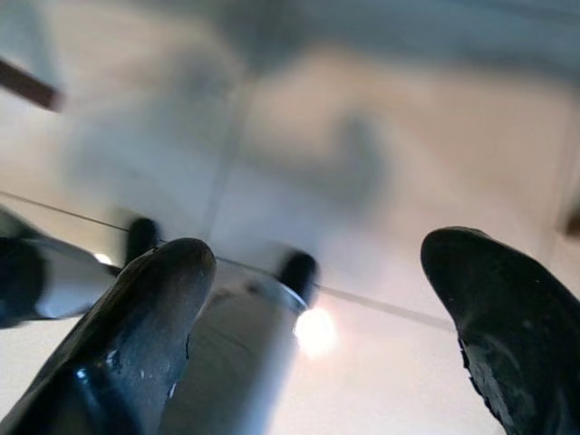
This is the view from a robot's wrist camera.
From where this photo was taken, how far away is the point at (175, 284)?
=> It's about 7.9 centimetres away.
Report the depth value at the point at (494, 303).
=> 7.2 centimetres or so.
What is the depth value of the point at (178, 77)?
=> About 78.4 centimetres from the camera.
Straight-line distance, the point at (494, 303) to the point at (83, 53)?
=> Roughly 97.3 centimetres.
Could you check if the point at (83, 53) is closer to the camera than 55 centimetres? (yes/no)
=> No.
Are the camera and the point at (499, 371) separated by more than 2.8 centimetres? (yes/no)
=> Yes.
